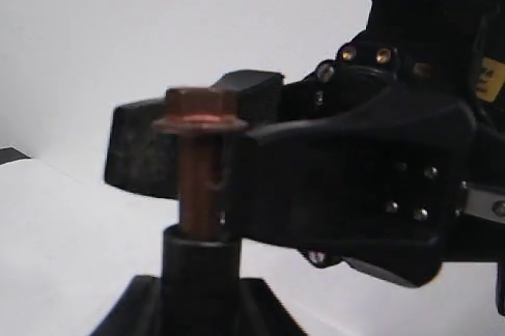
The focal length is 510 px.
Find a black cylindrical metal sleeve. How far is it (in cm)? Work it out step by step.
Location: (199, 270)
Opposite edges: (162, 306), (235, 311)
Size in pixels = √((235 - 162)² + (311 - 306)²) = 73 px
Real size ≈ 1.6 cm
Depth = focal length · real size / size in pixels = 510 · 1.6 / 73 = 11.2 cm
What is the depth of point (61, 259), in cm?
61.5
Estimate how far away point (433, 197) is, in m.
0.14
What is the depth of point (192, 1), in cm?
68.9
